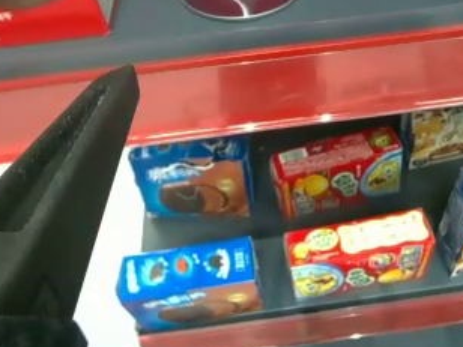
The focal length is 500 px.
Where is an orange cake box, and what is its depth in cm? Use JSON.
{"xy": [355, 254], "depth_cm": 44.3}
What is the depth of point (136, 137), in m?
0.219
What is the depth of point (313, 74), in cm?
20.9
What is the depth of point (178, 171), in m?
0.504
